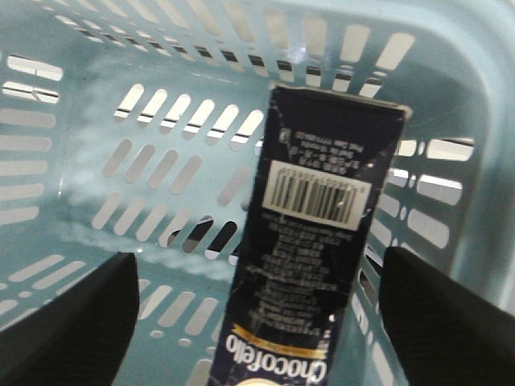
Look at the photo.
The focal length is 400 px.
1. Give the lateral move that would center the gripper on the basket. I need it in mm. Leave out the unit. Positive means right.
-88
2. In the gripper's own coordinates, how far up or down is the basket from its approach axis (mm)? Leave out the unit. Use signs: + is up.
+23
